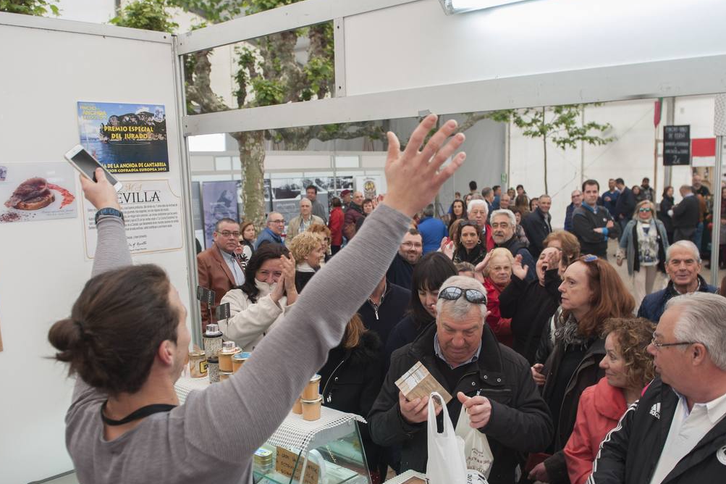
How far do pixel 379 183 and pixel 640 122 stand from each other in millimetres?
9430

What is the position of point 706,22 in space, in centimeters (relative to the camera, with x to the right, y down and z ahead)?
(129, -82, 223)

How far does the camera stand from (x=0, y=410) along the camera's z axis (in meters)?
3.07

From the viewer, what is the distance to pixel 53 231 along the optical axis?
10.5ft

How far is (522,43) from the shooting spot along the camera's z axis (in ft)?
8.68

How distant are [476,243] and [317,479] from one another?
13.2 ft

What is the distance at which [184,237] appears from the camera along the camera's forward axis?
3797 millimetres

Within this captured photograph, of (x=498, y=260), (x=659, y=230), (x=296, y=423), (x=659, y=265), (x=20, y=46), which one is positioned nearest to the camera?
(x=296, y=423)

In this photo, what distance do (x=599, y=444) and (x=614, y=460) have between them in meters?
0.30

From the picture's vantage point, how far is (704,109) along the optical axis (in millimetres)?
17519

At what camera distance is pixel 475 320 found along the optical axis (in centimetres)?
250

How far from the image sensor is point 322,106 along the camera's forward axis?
331 cm

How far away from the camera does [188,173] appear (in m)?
3.85

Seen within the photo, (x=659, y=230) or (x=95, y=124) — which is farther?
(x=659, y=230)

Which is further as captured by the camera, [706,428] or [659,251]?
[659,251]

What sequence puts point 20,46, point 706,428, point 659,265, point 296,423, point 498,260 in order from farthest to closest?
point 659,265, point 498,260, point 20,46, point 296,423, point 706,428

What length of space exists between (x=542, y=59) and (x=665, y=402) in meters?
1.49

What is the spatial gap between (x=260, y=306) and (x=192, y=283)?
0.67 metres

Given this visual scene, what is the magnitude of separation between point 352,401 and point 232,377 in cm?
221

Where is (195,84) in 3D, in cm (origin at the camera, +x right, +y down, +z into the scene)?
(-166, -155, 607)

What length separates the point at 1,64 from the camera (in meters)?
3.01

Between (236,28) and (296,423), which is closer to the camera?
(296,423)

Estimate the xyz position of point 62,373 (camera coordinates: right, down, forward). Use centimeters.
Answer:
(-156, 69, 318)
